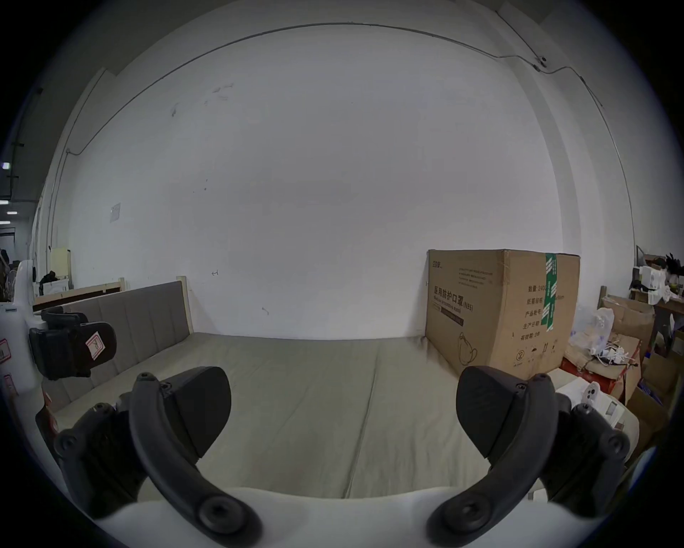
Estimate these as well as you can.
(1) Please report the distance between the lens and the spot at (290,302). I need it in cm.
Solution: 109.3 cm.
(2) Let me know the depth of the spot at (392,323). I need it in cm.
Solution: 109.7 cm.
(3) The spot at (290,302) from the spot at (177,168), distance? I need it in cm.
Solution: 130.2 cm.
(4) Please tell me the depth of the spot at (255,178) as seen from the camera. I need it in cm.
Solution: 102.4 cm.
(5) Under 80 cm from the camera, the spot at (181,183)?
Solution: No.
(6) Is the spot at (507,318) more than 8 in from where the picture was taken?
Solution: Yes.
